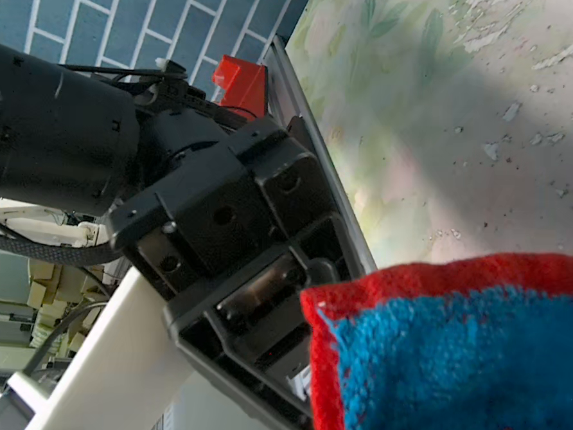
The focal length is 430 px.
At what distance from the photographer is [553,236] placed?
0.711ft

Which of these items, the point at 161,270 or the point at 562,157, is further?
the point at 562,157

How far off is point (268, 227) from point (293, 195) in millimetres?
14

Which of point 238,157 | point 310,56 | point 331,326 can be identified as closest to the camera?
point 331,326

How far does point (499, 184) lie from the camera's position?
25.4cm

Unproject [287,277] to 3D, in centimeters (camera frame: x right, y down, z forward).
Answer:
(0.1, 1.9, 13.8)

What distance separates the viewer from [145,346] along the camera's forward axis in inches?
5.96

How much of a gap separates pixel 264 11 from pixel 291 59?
0.102m

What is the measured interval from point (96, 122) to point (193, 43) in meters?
0.511

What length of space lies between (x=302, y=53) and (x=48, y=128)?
0.435 m

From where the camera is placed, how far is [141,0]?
0.608 m

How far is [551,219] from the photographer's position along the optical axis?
219mm

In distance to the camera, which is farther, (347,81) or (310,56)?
(310,56)

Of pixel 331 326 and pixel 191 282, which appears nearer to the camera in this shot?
pixel 331 326

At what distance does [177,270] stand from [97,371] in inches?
1.41

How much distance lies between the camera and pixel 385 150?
363 mm

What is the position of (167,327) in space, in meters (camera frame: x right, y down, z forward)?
(-0.035, 0.032, 0.138)

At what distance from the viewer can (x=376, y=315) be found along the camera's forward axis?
8.9cm

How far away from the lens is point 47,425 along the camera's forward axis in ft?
0.422

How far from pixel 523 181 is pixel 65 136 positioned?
232mm

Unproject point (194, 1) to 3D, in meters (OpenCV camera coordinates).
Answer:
(-0.122, -0.275, 0.618)

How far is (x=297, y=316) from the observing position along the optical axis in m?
0.141

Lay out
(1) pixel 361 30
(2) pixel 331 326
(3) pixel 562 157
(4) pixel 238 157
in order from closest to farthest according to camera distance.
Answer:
(2) pixel 331 326, (4) pixel 238 157, (3) pixel 562 157, (1) pixel 361 30
